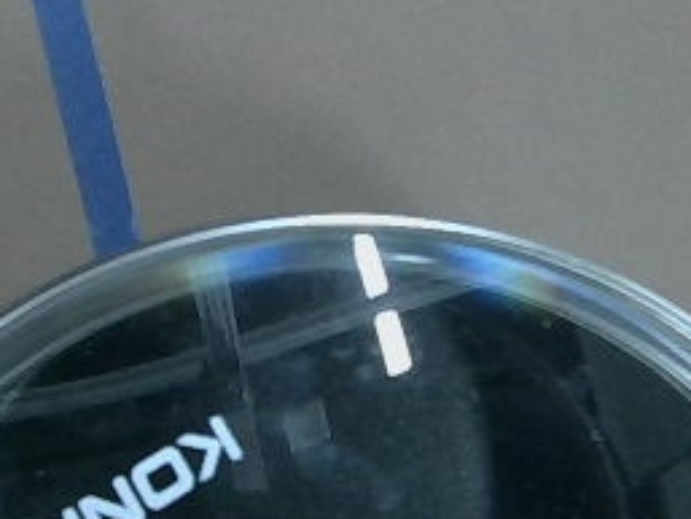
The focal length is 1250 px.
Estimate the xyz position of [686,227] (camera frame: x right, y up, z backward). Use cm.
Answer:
(7.2, 0.7, -26.8)

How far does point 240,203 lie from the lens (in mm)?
257

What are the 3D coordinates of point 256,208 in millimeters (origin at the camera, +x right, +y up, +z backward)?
(-18, 11, -258)

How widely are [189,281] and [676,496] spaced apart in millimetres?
96

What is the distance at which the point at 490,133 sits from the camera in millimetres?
262

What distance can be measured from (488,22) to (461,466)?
0.305ft

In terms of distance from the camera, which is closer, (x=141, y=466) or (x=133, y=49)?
(x=141, y=466)

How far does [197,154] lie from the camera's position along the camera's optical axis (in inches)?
10.06

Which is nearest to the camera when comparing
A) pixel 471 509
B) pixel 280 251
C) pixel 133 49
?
pixel 280 251

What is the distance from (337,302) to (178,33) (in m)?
0.072

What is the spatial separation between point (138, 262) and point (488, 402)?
7.0 centimetres

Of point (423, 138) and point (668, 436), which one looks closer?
point (668, 436)

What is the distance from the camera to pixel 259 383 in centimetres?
22.1

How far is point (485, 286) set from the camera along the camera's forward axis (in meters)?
0.217

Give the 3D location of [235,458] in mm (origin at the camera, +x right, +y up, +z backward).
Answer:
(-20, -36, -223)

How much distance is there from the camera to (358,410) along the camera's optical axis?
225mm

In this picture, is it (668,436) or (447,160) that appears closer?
(668,436)

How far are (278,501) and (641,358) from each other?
6.9cm

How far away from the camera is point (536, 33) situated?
0.860ft

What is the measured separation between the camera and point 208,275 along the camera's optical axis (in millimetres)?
210

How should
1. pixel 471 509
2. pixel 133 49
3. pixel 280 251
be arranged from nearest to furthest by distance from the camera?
1. pixel 280 251
2. pixel 471 509
3. pixel 133 49

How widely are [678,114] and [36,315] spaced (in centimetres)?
14.3

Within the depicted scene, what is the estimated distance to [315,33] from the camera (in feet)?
0.843
